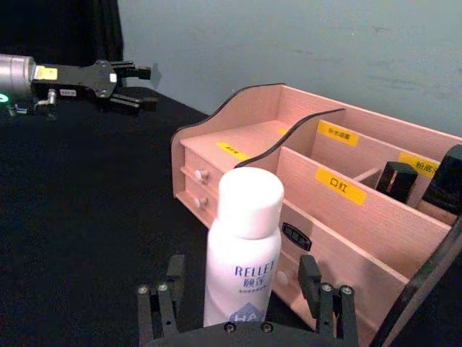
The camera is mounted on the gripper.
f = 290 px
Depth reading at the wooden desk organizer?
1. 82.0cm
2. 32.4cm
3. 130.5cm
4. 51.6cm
2

